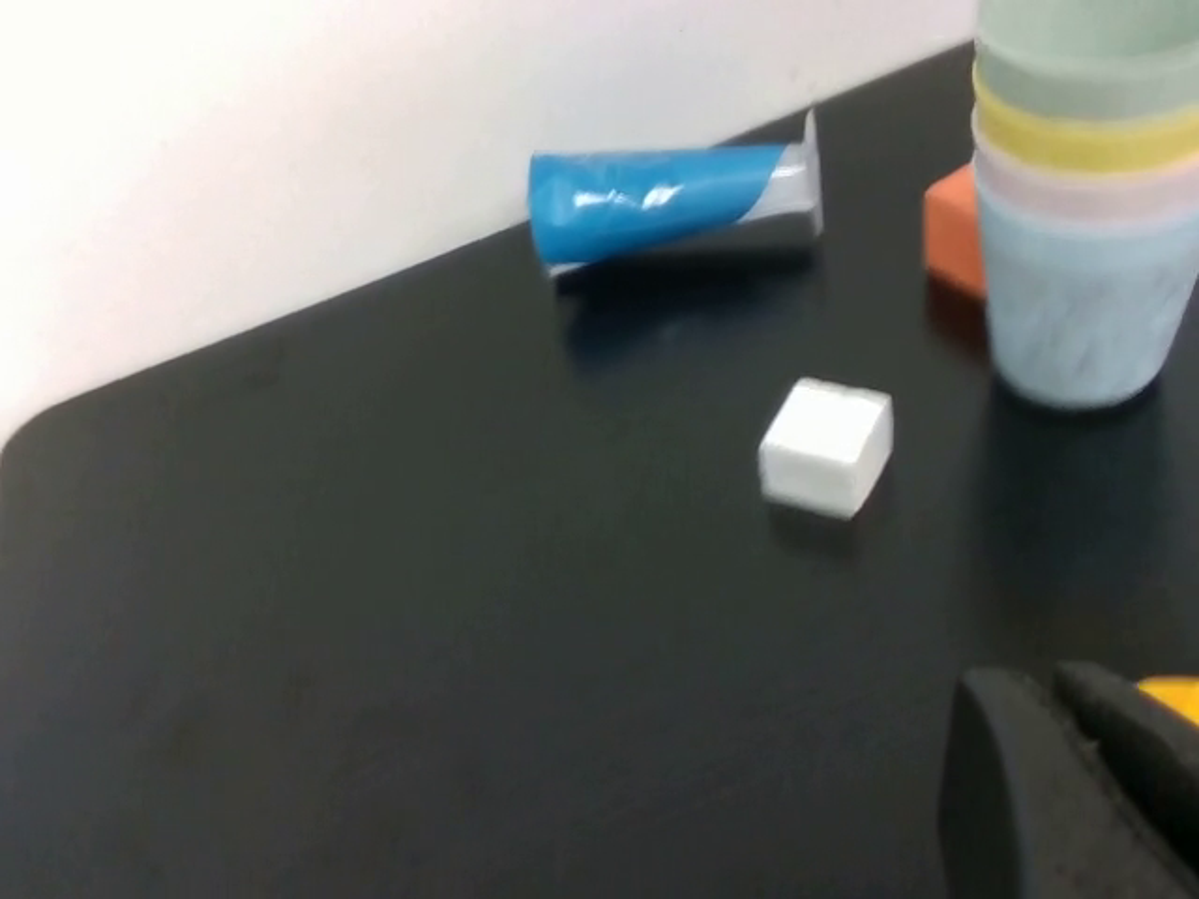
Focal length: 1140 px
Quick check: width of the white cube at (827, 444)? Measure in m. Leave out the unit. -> 0.047
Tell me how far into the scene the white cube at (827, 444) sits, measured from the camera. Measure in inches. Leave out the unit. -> 15.9
